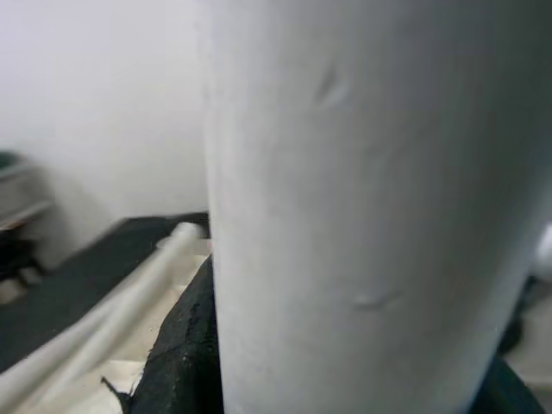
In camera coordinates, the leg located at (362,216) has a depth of 4.9cm.
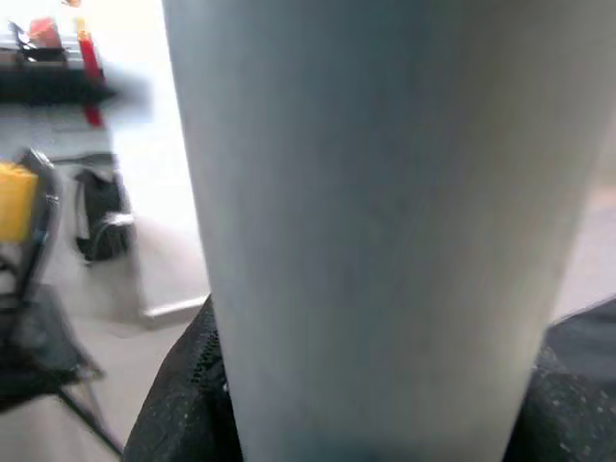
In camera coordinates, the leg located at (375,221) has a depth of 4.6cm.
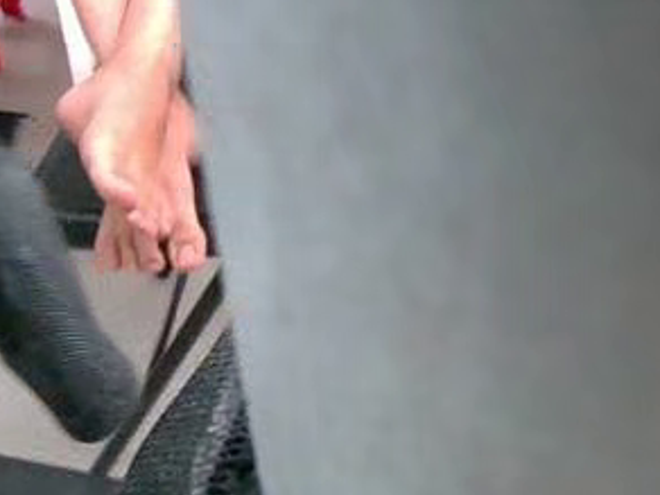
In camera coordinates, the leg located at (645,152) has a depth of 4.3cm.
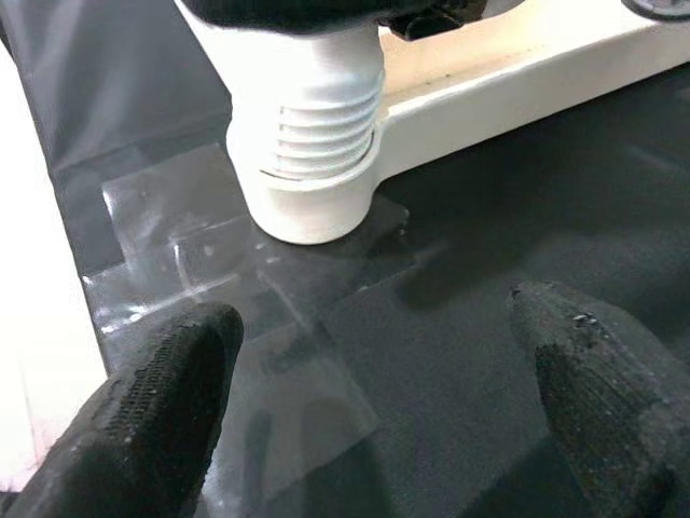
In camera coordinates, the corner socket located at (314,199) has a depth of 17.1cm.
